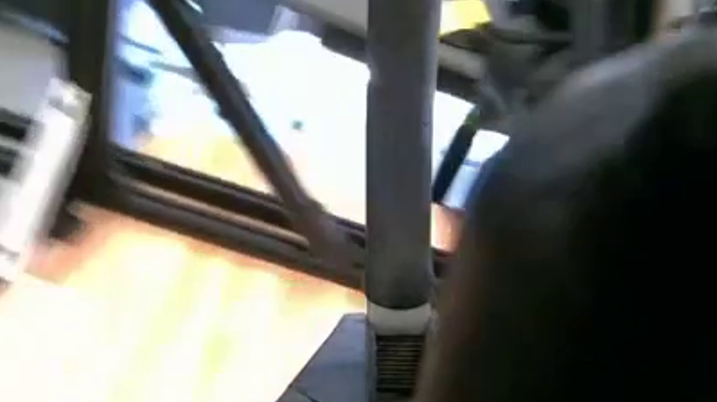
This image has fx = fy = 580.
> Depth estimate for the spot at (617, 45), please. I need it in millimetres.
187 millimetres.
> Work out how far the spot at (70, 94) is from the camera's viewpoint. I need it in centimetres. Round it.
44 centimetres.
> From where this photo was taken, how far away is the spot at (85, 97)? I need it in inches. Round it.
17 inches.
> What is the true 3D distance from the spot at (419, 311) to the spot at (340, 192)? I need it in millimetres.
539 millimetres.
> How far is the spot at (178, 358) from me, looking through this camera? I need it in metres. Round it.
0.40 metres.
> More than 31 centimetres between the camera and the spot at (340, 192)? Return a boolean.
True
